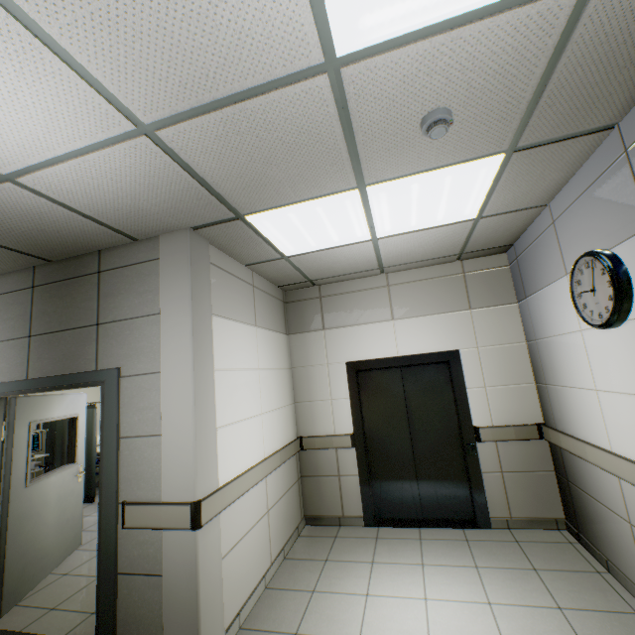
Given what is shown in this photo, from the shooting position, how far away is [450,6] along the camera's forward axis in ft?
4.01

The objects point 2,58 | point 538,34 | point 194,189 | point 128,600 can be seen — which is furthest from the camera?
point 128,600

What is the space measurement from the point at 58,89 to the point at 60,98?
0.05 meters

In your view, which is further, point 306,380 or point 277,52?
point 306,380

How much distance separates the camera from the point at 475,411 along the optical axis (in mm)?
3980

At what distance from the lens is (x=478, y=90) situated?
162 cm

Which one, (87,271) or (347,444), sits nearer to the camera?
(87,271)

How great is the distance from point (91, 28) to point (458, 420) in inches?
178

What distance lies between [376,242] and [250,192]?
1.61 m

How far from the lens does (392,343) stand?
4371 millimetres

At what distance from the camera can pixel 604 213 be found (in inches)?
86.9

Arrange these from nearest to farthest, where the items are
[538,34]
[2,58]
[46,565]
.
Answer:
1. [2,58]
2. [538,34]
3. [46,565]

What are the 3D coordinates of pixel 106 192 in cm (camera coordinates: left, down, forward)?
(141, -83, 212)

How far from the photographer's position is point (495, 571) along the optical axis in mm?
2979

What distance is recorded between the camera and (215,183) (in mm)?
2137

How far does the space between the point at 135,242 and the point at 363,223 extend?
6.80 feet

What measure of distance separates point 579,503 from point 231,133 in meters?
4.46

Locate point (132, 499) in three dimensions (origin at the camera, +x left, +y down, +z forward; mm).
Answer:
(1438, 1415, 2467)

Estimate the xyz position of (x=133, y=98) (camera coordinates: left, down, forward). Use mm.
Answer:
(852, -1013, 1470)

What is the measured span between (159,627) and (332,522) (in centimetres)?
242

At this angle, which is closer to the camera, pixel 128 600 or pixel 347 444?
pixel 128 600

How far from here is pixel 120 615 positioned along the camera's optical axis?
7.70ft

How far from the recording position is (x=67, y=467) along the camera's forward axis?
4.12 m
